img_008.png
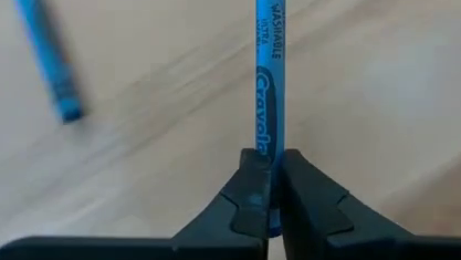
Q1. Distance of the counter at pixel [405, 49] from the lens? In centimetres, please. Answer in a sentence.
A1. From where the picture was taken, the counter at pixel [405, 49] is about 13.2 cm away.

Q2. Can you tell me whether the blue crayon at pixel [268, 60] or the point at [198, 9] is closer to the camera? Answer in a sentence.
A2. Between the blue crayon at pixel [268, 60] and the point at [198, 9], the one closer to the camera is the blue crayon at pixel [268, 60].

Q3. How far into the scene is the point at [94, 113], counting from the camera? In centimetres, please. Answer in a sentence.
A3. In camera coordinates, the point at [94, 113] has a depth of 14.2 cm.

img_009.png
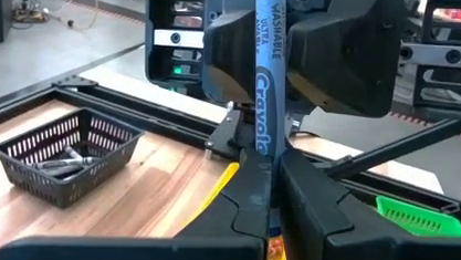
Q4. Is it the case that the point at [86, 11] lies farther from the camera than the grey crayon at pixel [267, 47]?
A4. yes

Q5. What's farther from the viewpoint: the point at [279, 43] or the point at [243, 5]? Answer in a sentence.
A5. Seen from the camera, of the point at [279, 43] and the point at [243, 5] the further one is the point at [243, 5].

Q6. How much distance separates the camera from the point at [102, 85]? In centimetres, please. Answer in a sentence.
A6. Along the camera's viewing axis, the point at [102, 85] is 71.3 cm out.

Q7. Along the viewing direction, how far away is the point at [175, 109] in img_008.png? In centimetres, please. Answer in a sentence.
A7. The point at [175, 109] in img_008.png is at a depth of 14.0 cm.

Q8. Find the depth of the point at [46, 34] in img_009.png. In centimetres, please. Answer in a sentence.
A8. Looking through the camera, the point at [46, 34] in img_009.png is about 353.8 cm away.

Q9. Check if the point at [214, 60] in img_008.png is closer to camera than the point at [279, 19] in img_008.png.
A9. no

